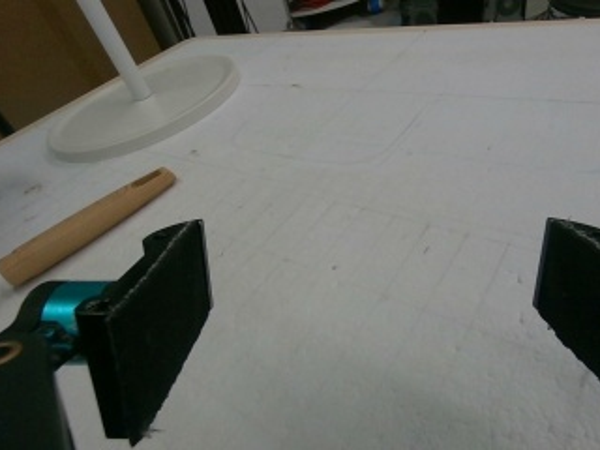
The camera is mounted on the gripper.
Pixel (105,156) has a depth from the camera of 38.1 centimeters.
Of pixel (420,36) and pixel (297,272), the one farther from the camera is pixel (420,36).
The range from the camera to pixel (203,375) is 17.4 centimeters.
The scene depth at pixel (156,212) is 28.6 centimeters.
In this photo, of pixel (329,186) and pixel (512,216), the more distant one is pixel (329,186).
